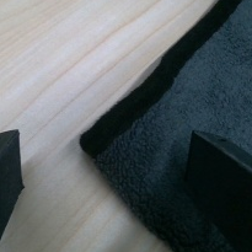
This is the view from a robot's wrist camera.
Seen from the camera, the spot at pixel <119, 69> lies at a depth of 13.7cm.
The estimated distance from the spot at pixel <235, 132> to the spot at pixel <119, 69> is 6.1cm.
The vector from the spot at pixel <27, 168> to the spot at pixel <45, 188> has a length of 1.1cm.
